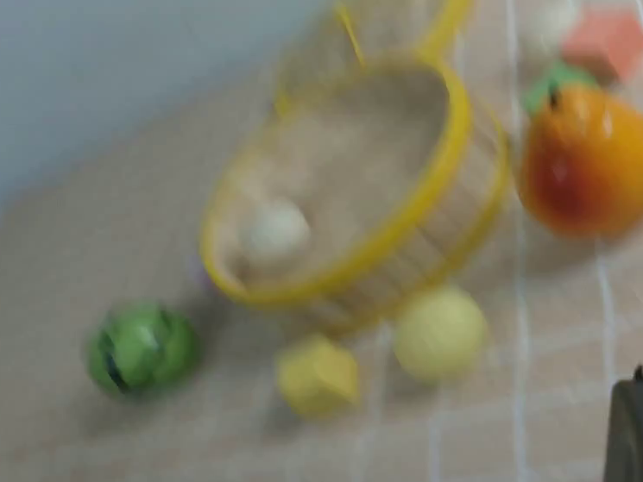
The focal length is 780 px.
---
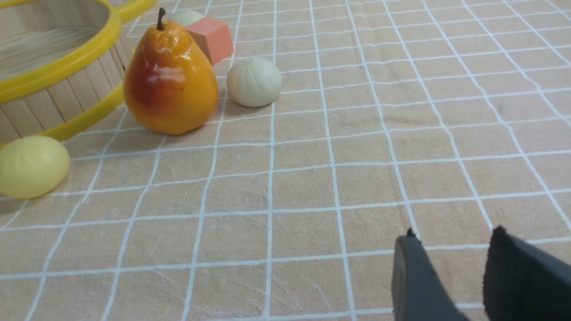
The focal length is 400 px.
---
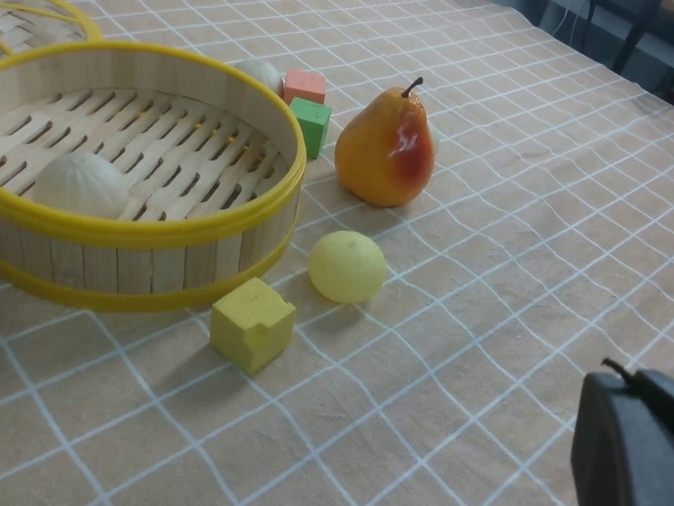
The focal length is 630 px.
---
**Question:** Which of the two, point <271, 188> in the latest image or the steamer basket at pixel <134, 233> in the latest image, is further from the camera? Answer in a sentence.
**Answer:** Between point <271, 188> in the latest image and the steamer basket at pixel <134, 233> in the latest image, the greater distance from the camera belongs to point <271, 188> in the latest image.

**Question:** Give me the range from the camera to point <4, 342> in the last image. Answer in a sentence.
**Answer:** The depth of point <4, 342> in the last image is 36.5 centimeters.

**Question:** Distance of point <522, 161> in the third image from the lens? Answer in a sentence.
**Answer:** The estimated depth of point <522, 161> in the third image from the camera is 67.6 centimeters.

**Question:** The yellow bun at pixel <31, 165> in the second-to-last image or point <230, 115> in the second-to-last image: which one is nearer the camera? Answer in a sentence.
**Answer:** In the comparison between the yellow bun at pixel <31, 165> in the second-to-last image and point <230, 115> in the second-to-last image, the closer to the camera is the yellow bun at pixel <31, 165> in the second-to-last image.

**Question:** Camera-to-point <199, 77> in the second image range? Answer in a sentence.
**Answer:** The photo places point <199, 77> in the second image at a depth of 32.3 centimeters.

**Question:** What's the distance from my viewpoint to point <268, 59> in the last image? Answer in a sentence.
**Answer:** The camera is separated from point <268, 59> in the last image by 71.8 centimeters.

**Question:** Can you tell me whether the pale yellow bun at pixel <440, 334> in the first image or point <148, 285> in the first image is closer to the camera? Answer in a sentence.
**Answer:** Weighing the pale yellow bun at pixel <440, 334> in the first image against point <148, 285> in the first image for camera distance, the nearer is the pale yellow bun at pixel <440, 334> in the first image.

